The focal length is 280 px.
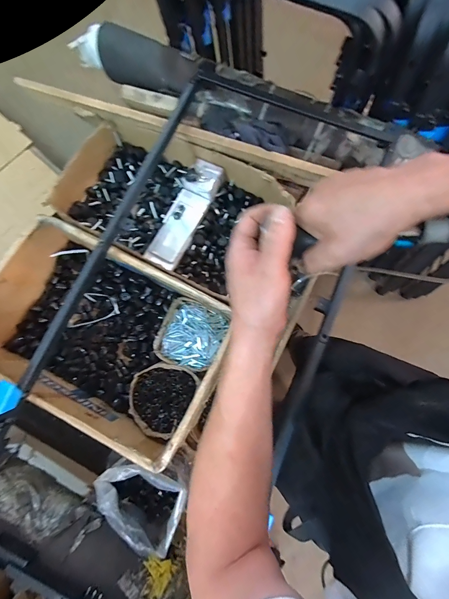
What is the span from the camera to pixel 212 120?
2.326ft

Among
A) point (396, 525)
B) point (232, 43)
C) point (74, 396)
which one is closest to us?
point (396, 525)

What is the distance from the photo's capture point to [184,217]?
0.744 metres

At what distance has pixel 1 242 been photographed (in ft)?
4.772

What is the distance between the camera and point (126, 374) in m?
0.719

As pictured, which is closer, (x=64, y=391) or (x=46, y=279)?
(x=64, y=391)

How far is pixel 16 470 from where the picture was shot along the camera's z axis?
54.8cm

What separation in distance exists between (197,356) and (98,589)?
1.390ft

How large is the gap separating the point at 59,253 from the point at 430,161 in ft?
2.541

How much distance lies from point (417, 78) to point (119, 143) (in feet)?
2.443

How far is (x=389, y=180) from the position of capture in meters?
0.242

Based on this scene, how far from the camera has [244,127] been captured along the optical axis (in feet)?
2.210

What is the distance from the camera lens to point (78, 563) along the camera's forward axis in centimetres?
48.4

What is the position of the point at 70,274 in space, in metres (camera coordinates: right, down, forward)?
(-0.414, -0.068, 0.760)

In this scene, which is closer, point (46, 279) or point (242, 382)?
point (242, 382)

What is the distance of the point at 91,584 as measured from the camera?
46.9cm

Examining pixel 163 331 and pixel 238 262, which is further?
pixel 163 331

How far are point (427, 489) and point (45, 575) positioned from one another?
58.8 centimetres

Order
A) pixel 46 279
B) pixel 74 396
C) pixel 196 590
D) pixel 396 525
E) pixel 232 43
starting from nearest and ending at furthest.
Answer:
pixel 396 525 < pixel 196 590 < pixel 74 396 < pixel 46 279 < pixel 232 43

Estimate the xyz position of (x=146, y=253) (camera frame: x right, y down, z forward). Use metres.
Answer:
(-0.201, -0.118, 0.727)

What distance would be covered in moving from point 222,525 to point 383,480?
0.570ft

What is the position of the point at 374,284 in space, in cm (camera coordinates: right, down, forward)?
(77.3, -7.9, 145.5)

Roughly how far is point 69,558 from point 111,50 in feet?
3.695
